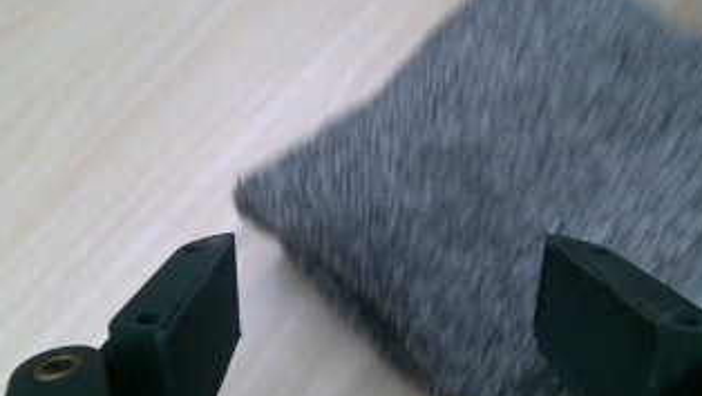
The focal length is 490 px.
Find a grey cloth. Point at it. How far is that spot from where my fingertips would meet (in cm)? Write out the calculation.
Where the fingertips would meet: at (388, 276), depth ≈ 11.4 cm
Grey cloth: at (568, 121), depth ≈ 14.4 cm
Ahead = object depth - fingertip depth = 14.4 - 11.4 = 3.0 cm
Right of the fingertips ≈ 5.7 cm
Down from the fingertips ≈ -4.4 cm
Total distance = sqrt(ahead^2 + right^2 + down^2) = sqrt(3.0^2 + 5.7^2 + (-4.4)^2) = 7.8 cm
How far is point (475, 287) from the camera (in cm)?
13.5
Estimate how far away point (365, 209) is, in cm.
13.6
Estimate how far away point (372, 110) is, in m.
0.147
